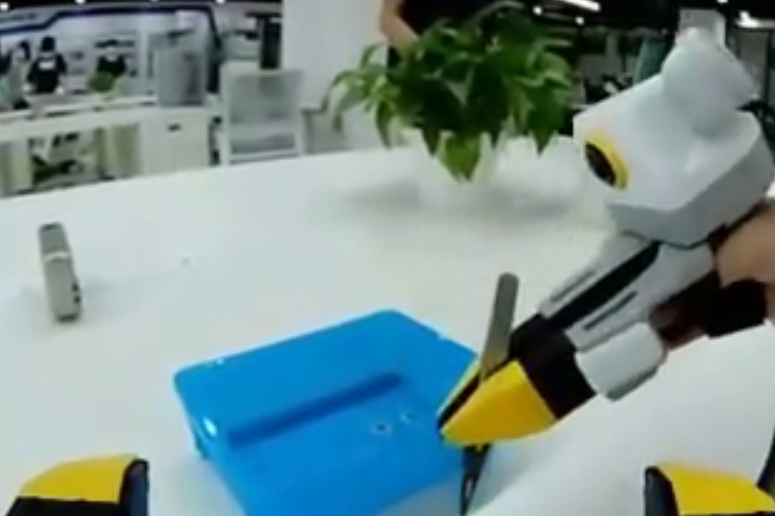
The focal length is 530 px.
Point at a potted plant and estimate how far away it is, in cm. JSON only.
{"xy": [482, 81], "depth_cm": 73.5}
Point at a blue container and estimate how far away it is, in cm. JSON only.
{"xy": [315, 430], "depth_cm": 31.2}
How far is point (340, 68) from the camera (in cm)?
326.5
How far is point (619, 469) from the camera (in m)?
0.277
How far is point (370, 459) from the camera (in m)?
0.230
